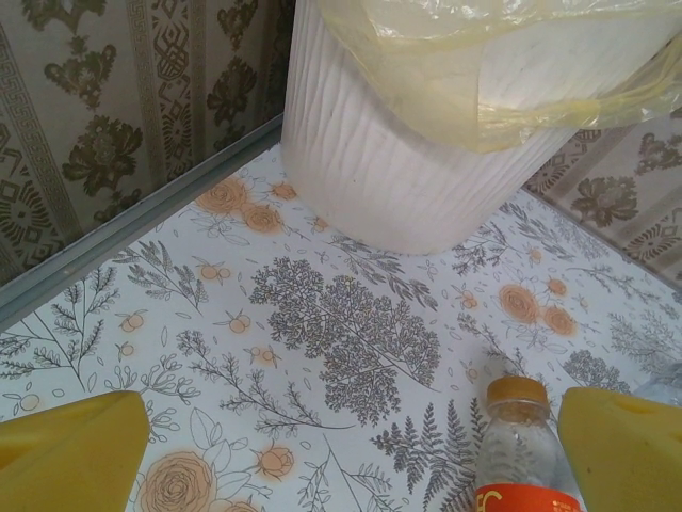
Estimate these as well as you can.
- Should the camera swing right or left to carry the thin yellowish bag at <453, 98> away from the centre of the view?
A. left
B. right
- A. left
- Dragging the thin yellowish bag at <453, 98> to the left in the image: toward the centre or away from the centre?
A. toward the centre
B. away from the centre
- A. toward the centre
